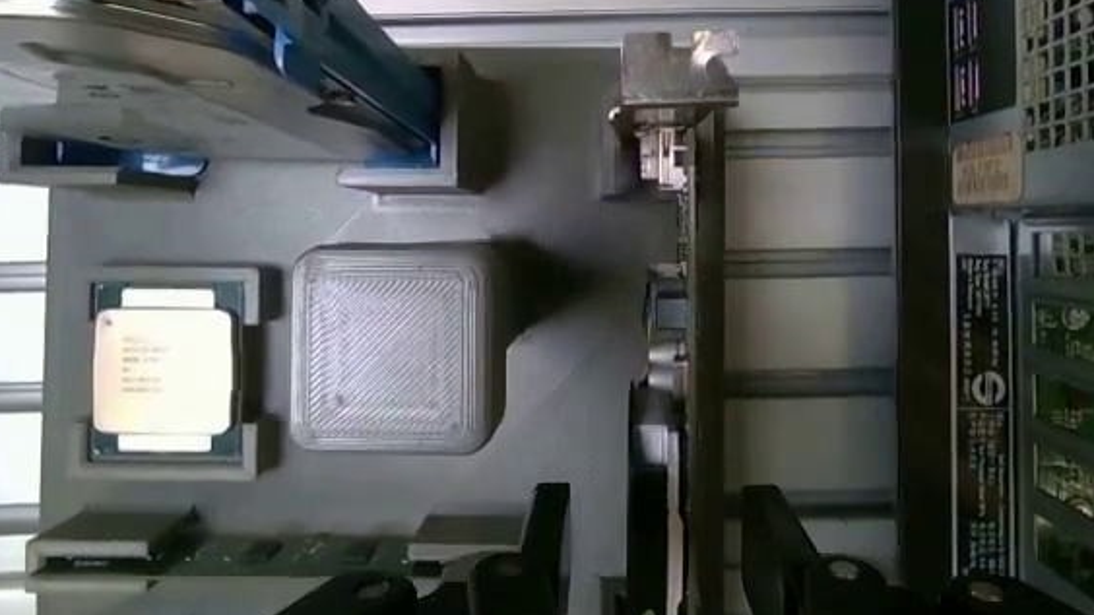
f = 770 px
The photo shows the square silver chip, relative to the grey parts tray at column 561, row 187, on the left.
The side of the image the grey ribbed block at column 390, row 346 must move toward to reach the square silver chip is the left.
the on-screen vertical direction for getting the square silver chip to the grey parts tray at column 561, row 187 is up
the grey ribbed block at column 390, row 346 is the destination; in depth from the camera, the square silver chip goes closer
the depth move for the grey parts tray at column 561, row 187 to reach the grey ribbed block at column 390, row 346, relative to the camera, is closer
